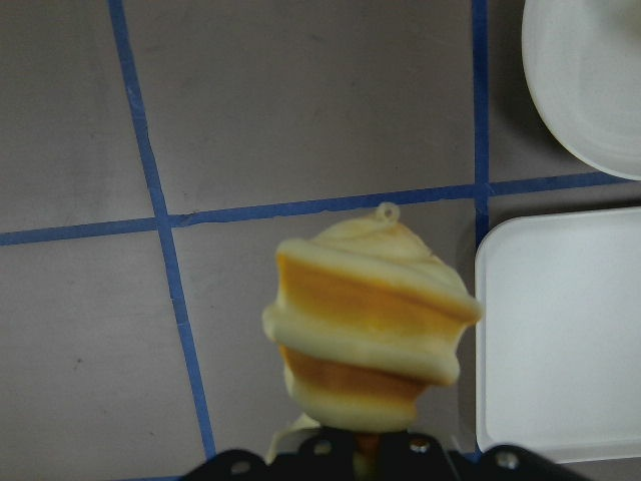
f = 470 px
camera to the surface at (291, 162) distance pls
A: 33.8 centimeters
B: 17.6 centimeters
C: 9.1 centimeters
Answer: A
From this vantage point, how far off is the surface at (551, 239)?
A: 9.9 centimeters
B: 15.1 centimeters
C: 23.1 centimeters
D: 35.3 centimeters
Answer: D
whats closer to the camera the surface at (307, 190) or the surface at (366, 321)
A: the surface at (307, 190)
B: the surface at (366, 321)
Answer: B
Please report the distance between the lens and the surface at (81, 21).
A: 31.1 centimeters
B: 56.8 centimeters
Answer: A
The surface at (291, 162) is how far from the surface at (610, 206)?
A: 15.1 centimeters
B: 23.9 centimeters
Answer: B
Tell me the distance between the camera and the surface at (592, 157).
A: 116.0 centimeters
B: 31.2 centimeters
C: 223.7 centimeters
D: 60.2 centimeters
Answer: B
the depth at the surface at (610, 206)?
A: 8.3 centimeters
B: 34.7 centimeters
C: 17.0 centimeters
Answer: B
